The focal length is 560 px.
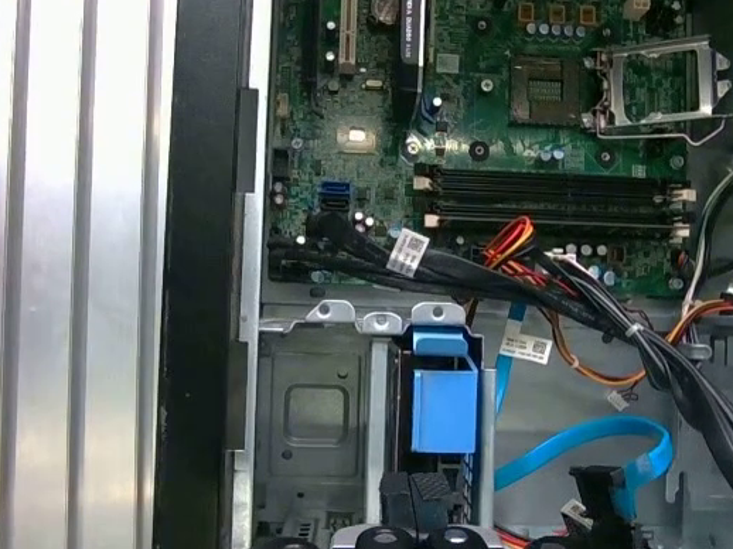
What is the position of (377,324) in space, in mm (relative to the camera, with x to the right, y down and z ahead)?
(3, 16, 178)

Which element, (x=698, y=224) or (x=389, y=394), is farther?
(x=698, y=224)

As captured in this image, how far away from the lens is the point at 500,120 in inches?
12.87

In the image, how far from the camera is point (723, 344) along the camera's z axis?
0.941 feet

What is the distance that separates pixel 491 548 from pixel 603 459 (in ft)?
0.842

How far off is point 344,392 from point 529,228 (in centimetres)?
14.4

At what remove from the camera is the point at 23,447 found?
0.327 m

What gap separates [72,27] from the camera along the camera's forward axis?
1.124ft

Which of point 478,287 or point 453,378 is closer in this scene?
point 453,378

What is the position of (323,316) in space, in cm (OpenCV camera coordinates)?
(-1.4, 1.3, 17.7)

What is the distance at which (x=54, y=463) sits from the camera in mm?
327

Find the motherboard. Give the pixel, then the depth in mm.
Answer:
(548, 23), 330 mm

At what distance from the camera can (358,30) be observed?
325mm

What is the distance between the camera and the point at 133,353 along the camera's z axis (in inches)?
13.09

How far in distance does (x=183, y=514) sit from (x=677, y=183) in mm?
306

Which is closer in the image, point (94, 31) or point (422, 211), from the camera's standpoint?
point (422, 211)

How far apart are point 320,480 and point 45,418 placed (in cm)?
16.6

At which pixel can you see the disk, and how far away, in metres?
(442, 412), 0.178 metres

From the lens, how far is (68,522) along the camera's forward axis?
0.326 m
